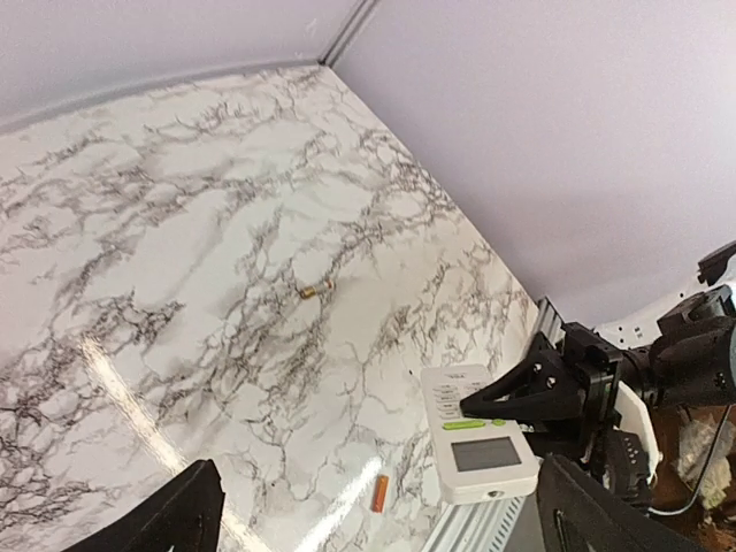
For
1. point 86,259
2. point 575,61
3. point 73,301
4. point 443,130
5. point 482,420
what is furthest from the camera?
point 443,130

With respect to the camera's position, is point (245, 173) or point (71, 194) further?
point (245, 173)

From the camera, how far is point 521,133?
26.21 inches

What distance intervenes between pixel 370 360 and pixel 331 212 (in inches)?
8.71

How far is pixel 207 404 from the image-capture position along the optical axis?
1.110ft

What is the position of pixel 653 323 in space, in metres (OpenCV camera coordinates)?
(0.403, 0.057, 0.461)

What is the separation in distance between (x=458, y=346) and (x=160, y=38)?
644 millimetres

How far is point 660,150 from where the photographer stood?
0.532m

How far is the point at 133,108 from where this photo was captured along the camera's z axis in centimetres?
43.3

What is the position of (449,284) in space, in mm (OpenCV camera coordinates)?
(120, 0, 626)

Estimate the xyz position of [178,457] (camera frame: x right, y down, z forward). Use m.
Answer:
(-0.178, 0.156, 0.298)

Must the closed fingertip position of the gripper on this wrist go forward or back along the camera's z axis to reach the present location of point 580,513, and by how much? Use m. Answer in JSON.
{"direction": "back", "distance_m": 0.024}

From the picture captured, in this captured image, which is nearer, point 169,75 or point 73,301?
point 73,301

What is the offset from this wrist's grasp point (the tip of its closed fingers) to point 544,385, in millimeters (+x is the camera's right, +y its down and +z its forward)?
(112, 15, 145)

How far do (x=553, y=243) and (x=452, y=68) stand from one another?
40.4 centimetres

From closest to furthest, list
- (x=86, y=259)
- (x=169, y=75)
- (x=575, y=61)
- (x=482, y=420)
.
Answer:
(x=482, y=420)
(x=86, y=259)
(x=169, y=75)
(x=575, y=61)

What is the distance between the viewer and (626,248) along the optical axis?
2.117 feet

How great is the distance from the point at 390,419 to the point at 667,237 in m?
0.606

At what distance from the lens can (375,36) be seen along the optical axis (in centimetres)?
71.9

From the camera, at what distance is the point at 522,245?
0.768 metres

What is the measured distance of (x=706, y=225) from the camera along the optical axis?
53.2 cm

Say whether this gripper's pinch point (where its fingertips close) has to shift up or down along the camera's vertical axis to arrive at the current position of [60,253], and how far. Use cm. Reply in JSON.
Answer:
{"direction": "up", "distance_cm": 8.5}

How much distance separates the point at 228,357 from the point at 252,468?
11.5cm

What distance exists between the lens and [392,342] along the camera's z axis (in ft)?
1.650

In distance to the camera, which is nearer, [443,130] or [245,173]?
[245,173]

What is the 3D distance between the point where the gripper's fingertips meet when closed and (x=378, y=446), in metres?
0.352

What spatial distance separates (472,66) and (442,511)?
744mm
